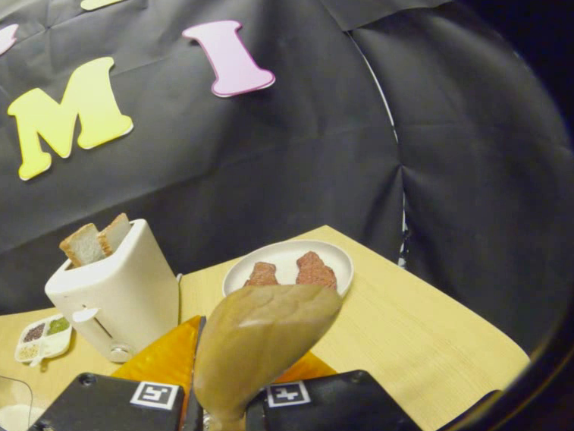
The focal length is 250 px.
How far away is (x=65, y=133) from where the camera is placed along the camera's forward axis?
0.377m

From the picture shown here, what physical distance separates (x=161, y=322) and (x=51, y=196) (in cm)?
48.2

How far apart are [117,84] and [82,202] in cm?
35.4

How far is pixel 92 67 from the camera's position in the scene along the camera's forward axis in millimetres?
368

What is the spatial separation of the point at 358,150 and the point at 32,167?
895 millimetres

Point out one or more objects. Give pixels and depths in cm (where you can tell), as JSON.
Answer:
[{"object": "wooden spoon", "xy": [260, 335], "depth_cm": 5.2}, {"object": "wooden table", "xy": [411, 340]}, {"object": "divided seasoning tray", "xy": [44, 335], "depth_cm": 22.4}, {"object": "white toaster", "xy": [115, 293], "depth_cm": 18.8}]

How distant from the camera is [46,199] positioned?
374 mm

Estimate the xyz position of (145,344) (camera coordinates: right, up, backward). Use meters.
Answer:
(-0.153, -0.174, -0.214)

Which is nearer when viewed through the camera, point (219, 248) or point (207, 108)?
point (207, 108)

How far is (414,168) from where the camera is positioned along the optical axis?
70.2 cm

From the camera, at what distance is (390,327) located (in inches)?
9.60

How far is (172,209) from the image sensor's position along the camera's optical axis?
1.694 ft

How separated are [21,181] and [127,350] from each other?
1.881 ft

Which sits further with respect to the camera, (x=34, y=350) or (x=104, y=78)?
(x=104, y=78)

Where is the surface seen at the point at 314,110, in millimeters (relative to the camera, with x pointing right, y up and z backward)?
(91, 316, -604)

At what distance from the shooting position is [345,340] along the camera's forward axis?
0.791ft

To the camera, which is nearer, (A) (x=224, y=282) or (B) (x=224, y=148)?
(A) (x=224, y=282)

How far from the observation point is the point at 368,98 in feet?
2.156
